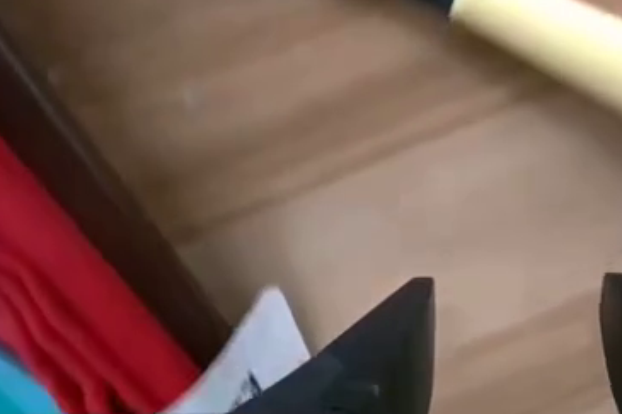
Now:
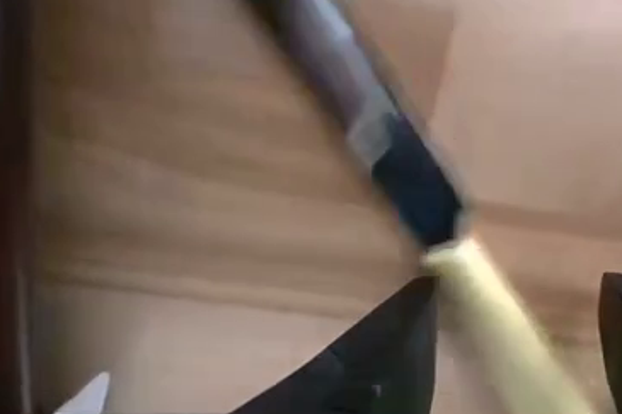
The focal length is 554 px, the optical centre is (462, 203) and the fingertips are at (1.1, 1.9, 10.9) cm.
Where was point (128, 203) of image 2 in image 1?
[200, 132]
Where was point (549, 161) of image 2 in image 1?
out of view
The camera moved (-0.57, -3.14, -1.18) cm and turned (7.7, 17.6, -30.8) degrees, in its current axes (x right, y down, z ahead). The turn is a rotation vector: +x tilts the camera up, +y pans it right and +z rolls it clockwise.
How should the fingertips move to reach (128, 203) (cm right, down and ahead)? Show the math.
Match in image 1: (200, 132)
Lens distortion: small
Corrected for the turn = (200, 132) rotated by (-7.7, -17.6, 30.8) degrees = (43, 1)
Disparity in y = 1 − 203 = -202 px
Pixels from centre = 1 − 203 = -202 px
Depth = (focal length × move down − pixels from centre × move ahead) ÷ disparity = (554 × (-3.14) − (-202) × (-1.18)) ÷ (-202) = (-1739.56 − 238.36) ÷ (-202) = -1977.92 ÷ (-202) = 9.8 cm
Right of the camera = (x − centre x) × depth ÷ focal length = (128 − 462) × 9.8 ÷ 554 = -5.9 cm
Down from the camera = (y − centre y) × depth ÷ focal length = (203 − 203) × 9.8 ÷ 554 = 0.0 cm
From the fingertips = (right, down, depth) − fingertips = (-5.9, 0.0, 9.8) − (1.1, 1.9, 10.9) = (-7.0, -1.9, -1.1) cm
Would closing now pinch that exact spot? no
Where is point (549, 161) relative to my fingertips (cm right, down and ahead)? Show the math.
Match in image 1: out of view, so can't triangulate
Depth by eye ≈ 10.3 cm
Right of the camera = (x − centre x) × depth ÷ focal length = (549 − 462) × 10.3 ÷ 554 = 1.6 cm
Down from the camera = (y − centre y) × depth ÷ focal length = (161 − 203) × 10.3 ÷ 554 = -0.8 cm
From the fingertips = (right, down, depth) − fingertips = (1.6, -0.8, 10.3) − (1.1, 1.9, 10.9) = (0.5, -2.7, -0.6) cm
Would closing now pinch that exact spot? no
